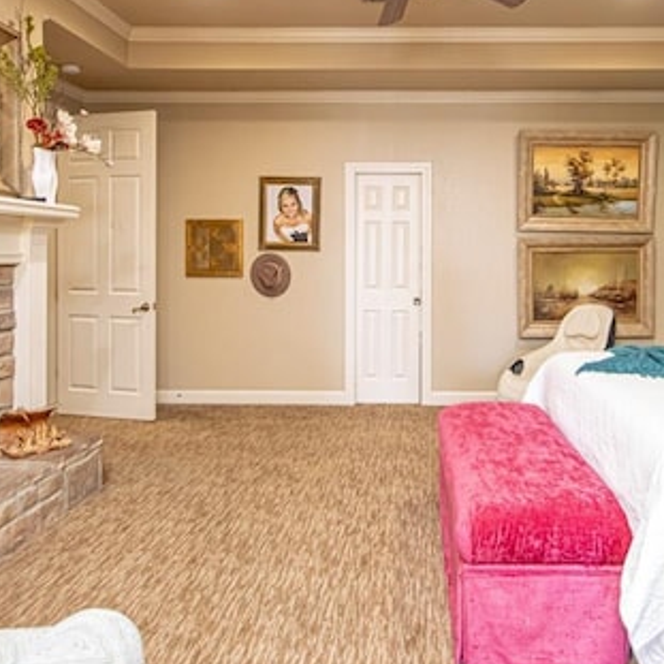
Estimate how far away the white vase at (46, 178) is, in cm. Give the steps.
Edges: (44, 148), (44, 202)
Physical span: about 27.8 cm
Span in pixels = 202 - 148 = 54 px
Focal length: about 640 px
Depth = focal length * physical span / span in pixels = 640 * 27.8 / 54 = 329.5 cm
